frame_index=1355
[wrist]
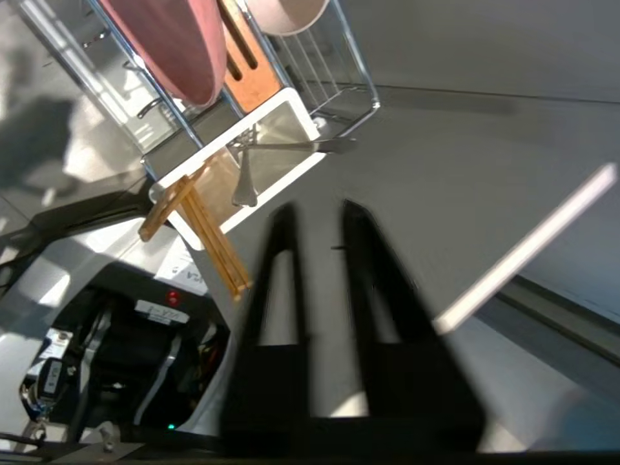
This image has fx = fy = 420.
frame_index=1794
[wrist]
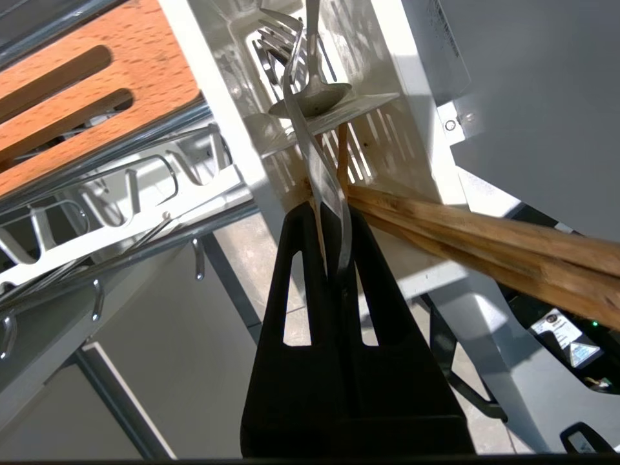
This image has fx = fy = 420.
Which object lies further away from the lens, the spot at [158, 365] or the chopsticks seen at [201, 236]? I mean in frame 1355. the spot at [158, 365]
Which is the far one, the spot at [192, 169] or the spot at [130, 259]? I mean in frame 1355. the spot at [130, 259]
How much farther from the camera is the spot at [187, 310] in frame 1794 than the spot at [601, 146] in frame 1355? 8.7in
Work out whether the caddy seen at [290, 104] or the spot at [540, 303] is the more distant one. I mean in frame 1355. the spot at [540, 303]
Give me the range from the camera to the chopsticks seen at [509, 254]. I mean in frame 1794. 5.7in
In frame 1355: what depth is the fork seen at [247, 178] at 15.5in
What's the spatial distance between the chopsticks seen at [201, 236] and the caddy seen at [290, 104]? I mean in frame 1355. 5.7in
